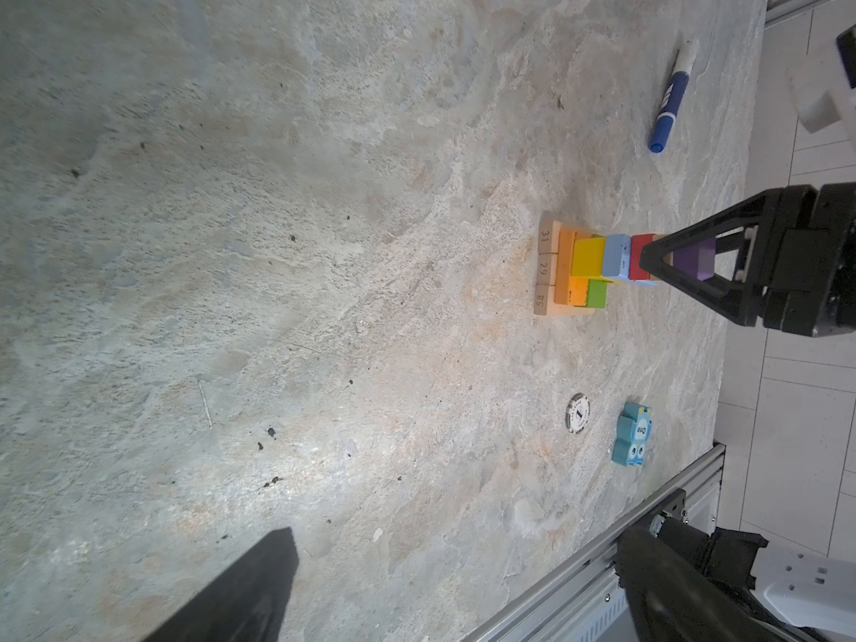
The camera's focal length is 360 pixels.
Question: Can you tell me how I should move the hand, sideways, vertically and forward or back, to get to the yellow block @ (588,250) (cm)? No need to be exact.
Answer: The hand-frame displacement from the fingertips to the yellow block @ (588,250) is 11 cm to the right, 2 cm up and 22 cm forward.

